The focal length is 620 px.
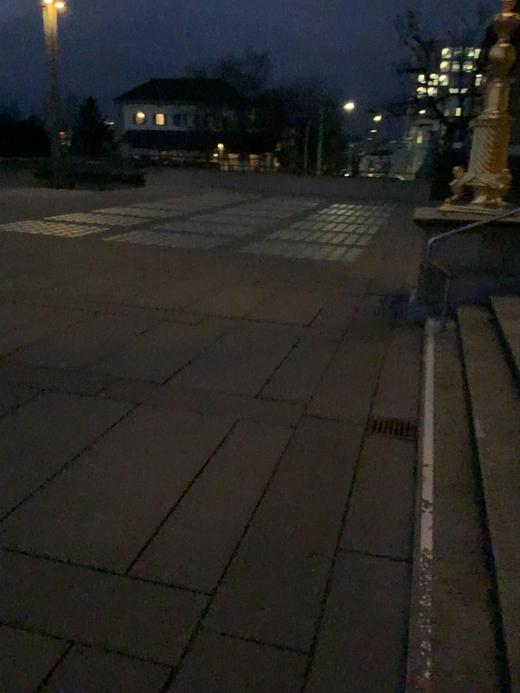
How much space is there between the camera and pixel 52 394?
175 inches

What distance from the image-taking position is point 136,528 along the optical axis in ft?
9.73

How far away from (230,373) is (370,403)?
1138mm

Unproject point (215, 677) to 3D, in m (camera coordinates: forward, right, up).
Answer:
(2.16, -0.15, -1.14)

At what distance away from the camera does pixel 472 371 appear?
4563 millimetres

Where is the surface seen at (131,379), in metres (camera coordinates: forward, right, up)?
(4.77, -0.99, -0.26)

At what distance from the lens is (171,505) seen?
3172 millimetres

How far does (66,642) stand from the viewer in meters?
2.28

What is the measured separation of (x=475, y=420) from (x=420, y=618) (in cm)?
173

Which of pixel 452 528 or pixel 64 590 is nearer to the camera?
pixel 64 590

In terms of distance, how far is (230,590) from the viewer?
2588 millimetres

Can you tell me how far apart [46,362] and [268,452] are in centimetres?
218

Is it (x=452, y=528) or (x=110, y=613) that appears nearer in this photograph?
(x=110, y=613)

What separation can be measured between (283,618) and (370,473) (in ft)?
4.34

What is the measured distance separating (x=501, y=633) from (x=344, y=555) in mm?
812

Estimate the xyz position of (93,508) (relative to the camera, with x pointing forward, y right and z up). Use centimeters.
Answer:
(311, -83, -81)

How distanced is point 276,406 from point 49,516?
1879 mm

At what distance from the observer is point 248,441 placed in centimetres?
391

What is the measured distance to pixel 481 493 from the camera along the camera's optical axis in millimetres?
3023

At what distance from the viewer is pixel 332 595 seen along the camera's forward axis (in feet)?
8.46
